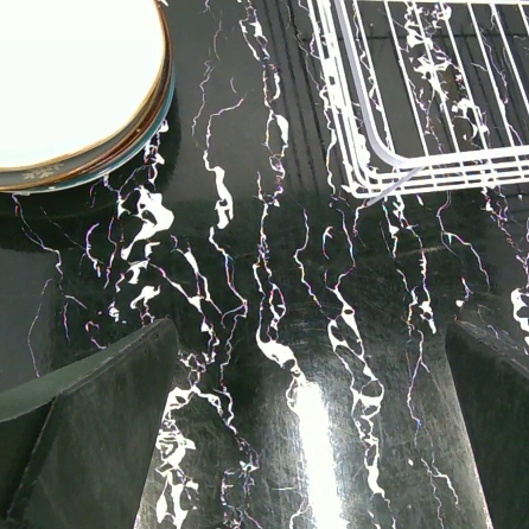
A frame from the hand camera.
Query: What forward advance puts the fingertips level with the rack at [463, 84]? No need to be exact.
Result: 35 cm
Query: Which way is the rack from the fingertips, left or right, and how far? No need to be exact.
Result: right by 14 cm
